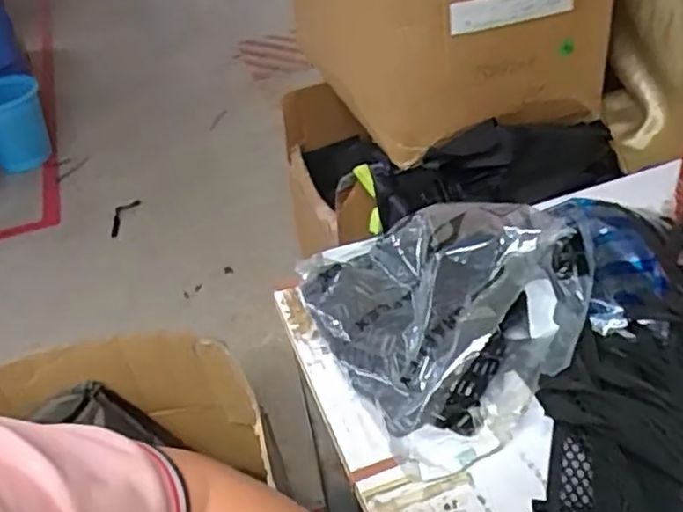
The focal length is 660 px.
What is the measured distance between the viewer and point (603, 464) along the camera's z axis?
51.1 centimetres

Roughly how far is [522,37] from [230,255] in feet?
3.71

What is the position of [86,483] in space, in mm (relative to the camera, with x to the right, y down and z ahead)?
(-115, 103, 299)

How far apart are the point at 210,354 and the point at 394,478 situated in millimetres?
500

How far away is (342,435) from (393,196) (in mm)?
588

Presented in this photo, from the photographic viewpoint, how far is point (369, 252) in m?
0.74

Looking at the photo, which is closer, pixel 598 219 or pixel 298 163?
pixel 598 219

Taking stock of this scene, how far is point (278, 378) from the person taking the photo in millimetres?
1613

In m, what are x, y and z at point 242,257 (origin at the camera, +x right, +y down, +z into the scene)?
(-0.286, 0.004, 1.905)

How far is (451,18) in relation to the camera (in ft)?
3.30

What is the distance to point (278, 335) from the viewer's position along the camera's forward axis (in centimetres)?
163.5

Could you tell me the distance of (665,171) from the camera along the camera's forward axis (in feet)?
2.79

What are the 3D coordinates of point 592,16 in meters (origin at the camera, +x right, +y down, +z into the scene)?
(0.406, -0.387, 1.067)

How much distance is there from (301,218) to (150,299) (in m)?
0.77

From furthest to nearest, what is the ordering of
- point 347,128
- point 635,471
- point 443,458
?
point 347,128 → point 443,458 → point 635,471

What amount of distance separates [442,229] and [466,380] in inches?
5.76

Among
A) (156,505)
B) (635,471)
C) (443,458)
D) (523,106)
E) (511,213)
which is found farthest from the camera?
(523,106)

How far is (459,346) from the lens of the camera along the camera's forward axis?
1.807ft

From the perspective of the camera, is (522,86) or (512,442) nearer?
(512,442)

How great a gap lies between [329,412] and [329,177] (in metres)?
1.08

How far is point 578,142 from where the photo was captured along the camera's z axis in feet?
3.51

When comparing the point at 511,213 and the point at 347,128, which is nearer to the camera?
the point at 511,213

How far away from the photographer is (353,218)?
1.24 meters
